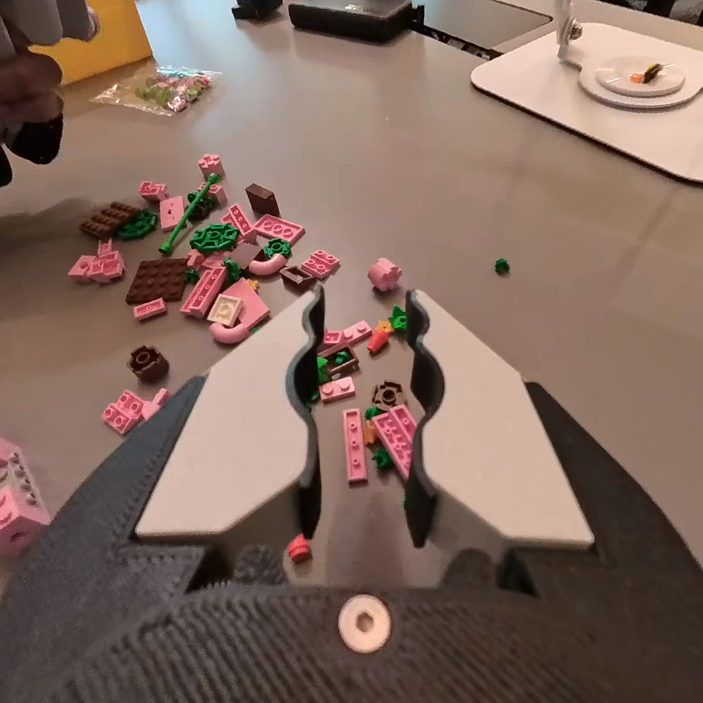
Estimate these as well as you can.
Identify whichever of pixel (139, 262) and pixel (426, 653) lies farther from the camera.
a: pixel (426, 653)
b: pixel (139, 262)
b
Pixel (52, 311) and pixel (353, 118): how much farther off is the second one?
a: 41 mm
b: 19 mm
c: 87 mm
d: 9 mm
c
quick check: pixel (278, 456) or pixel (121, 691) closer to cam?
a: pixel (278, 456)
b: pixel (121, 691)
b
Along the viewing direction, how far away is pixel (650, 515)?
a: 106 mm
b: 25 mm
c: 41 mm
d: 66 mm
d
